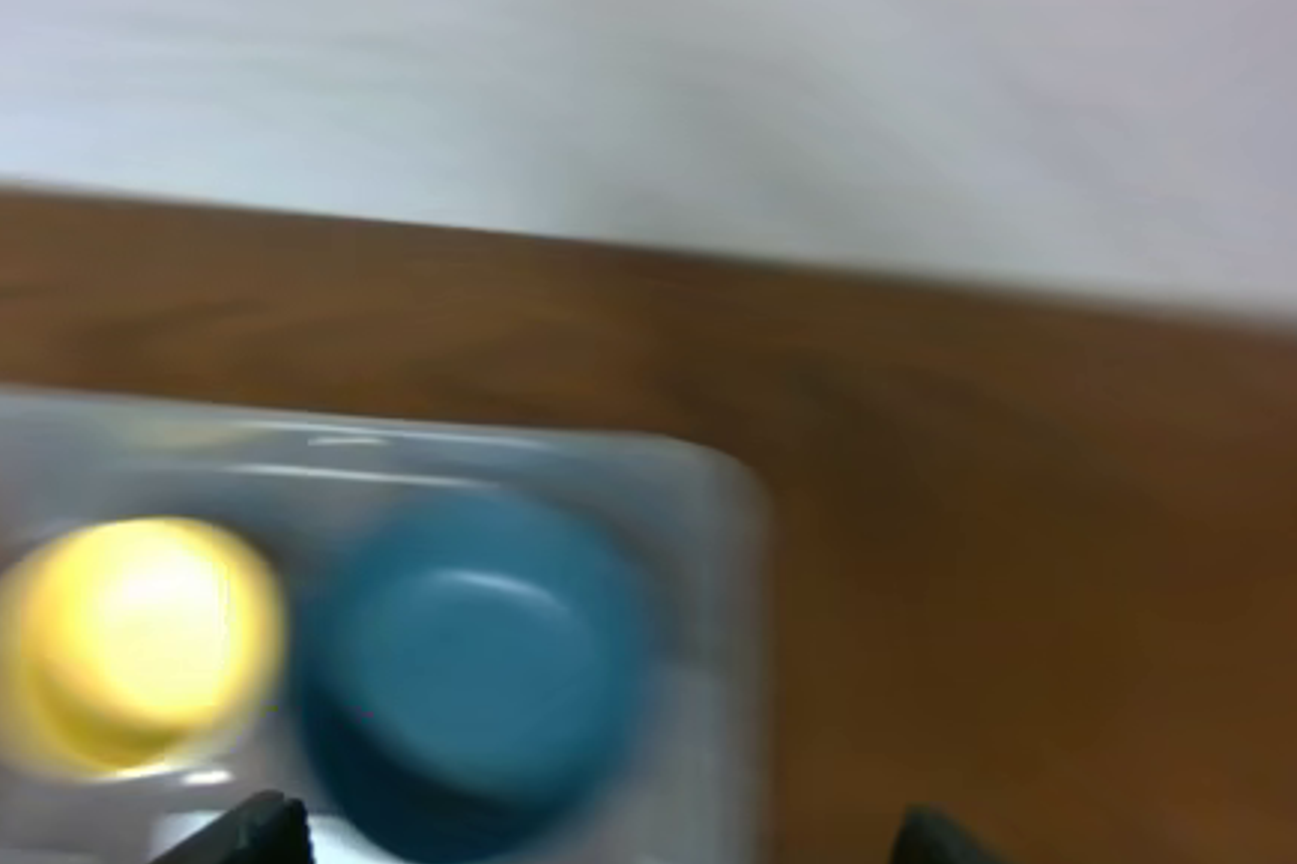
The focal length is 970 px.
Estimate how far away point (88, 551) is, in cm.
45.8
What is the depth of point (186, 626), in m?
0.465
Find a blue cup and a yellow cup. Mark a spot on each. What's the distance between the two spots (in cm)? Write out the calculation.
Blue cup: at (479, 641), depth ≈ 48.7 cm
Yellow cup: at (127, 647), depth ≈ 45.7 cm
Difference across the image ≈ 16.4 cm
Depth difference = 48.7 - 45.7 = 3.0 cm
Straight-line distance = √(difference across the image² + depth difference²) = √(16.4² + 3.0²) = 16.7 cm
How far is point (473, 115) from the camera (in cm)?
50.4
